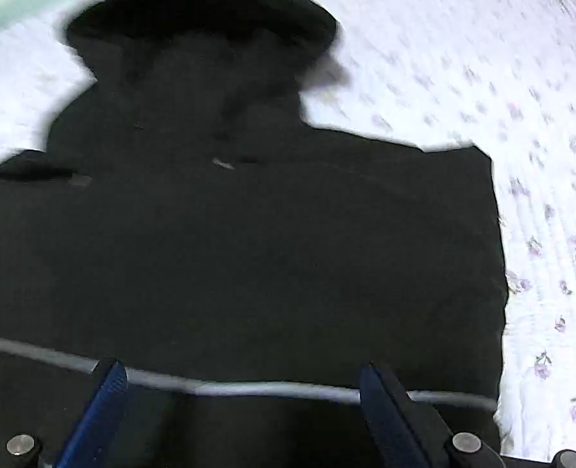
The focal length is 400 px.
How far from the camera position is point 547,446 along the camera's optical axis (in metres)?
0.162

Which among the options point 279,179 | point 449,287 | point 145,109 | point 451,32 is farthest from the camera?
point 451,32

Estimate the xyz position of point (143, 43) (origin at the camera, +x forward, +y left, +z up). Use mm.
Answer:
(382, 153, 215)

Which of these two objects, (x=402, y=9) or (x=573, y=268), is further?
(x=402, y=9)

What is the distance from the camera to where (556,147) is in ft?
0.960

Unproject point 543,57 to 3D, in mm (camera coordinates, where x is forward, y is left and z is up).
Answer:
(381, -322, 222)

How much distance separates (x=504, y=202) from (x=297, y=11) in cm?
25.5

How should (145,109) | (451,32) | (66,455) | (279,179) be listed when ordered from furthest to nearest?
(451,32)
(145,109)
(279,179)
(66,455)

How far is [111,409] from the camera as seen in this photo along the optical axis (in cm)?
9.0

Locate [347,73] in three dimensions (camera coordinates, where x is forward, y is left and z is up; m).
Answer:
(0.388, -0.065, 0.167)

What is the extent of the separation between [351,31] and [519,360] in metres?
0.403

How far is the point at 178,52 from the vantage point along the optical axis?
37.6cm

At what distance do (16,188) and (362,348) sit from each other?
0.287 meters

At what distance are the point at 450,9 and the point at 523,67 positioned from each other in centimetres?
15.1

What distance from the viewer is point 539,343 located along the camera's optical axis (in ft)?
0.646

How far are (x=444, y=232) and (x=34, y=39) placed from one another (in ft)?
2.391

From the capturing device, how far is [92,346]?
0.180m

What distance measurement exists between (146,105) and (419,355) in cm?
29.2

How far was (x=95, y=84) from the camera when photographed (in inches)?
12.88

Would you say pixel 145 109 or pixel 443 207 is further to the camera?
pixel 145 109

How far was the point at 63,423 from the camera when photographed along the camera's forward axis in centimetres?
7.2

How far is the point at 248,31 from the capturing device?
1.249 feet
